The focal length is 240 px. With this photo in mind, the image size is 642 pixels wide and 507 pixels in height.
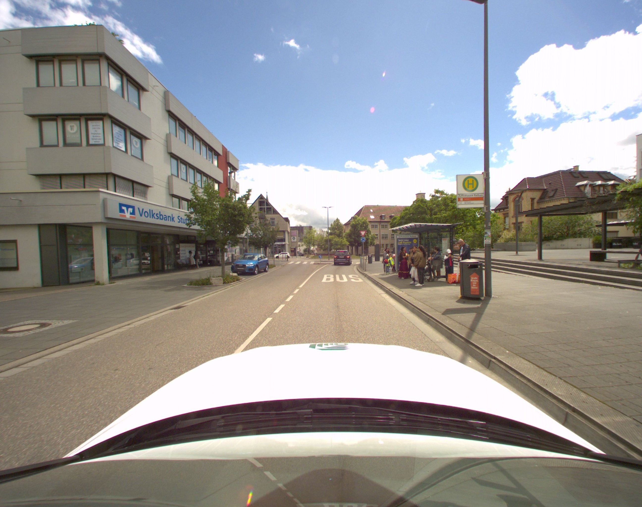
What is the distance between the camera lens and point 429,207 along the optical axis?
27809 mm

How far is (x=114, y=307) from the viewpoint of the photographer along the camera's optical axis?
7.25m

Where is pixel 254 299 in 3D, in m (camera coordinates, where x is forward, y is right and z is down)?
(8.21, -2.44, 1.60)

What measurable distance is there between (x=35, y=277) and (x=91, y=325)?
34.1ft

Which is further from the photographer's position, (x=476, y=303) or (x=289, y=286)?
(x=289, y=286)

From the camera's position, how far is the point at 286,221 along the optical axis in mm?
64553

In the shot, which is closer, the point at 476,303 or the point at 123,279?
the point at 476,303

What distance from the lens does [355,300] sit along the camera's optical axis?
7888 millimetres

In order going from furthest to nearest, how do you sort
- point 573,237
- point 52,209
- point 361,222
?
point 361,222, point 573,237, point 52,209

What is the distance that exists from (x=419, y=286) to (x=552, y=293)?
3700 mm

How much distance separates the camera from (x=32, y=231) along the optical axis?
449 inches

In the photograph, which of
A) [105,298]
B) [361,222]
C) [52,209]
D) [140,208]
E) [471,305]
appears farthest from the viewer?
[361,222]

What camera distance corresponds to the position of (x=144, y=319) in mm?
6173

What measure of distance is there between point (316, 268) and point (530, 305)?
1777 centimetres

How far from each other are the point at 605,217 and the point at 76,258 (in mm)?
27255

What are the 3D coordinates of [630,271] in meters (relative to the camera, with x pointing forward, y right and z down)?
(7.19, 9.14, 0.58)

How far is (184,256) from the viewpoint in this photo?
882 inches

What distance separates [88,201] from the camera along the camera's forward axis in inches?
440

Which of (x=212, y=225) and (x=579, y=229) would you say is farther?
(x=579, y=229)

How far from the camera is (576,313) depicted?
4.66 metres

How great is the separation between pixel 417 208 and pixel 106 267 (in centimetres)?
6599

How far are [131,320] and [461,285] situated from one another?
28.4 feet

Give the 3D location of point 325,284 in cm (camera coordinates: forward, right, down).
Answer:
(1145, 1, 154)
